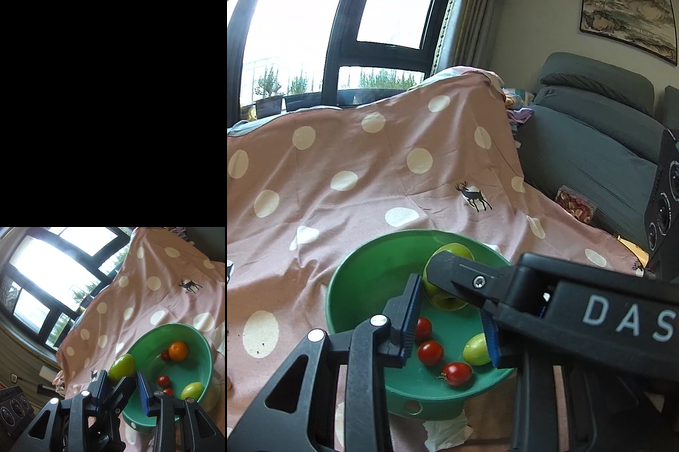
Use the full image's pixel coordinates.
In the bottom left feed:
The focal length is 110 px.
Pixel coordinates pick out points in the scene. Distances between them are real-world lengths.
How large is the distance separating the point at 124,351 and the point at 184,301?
288 millimetres

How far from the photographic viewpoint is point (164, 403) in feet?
0.19

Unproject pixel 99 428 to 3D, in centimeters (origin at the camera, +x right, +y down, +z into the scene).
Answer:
(-1.1, 6.4, 5.7)

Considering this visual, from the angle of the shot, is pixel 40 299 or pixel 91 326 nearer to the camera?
pixel 91 326

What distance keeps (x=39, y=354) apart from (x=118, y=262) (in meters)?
1.52

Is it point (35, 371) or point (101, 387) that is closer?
point (101, 387)

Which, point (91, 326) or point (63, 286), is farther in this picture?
point (63, 286)

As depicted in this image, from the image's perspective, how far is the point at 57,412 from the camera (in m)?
0.05

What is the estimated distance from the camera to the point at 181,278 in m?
0.32

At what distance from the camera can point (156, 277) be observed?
396 millimetres

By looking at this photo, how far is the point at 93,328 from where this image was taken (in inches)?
25.22

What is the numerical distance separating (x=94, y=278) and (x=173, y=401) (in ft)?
4.45

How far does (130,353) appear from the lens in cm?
26.1

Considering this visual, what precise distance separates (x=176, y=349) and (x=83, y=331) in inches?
22.59

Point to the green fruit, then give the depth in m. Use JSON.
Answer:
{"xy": [121, 371], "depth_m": 0.110}

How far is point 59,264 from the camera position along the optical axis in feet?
3.07

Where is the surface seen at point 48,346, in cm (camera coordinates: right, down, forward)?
(-96.3, 9.5, 139.4)

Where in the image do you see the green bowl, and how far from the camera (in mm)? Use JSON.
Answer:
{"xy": [207, 348], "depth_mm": 107}

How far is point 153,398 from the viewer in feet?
0.23
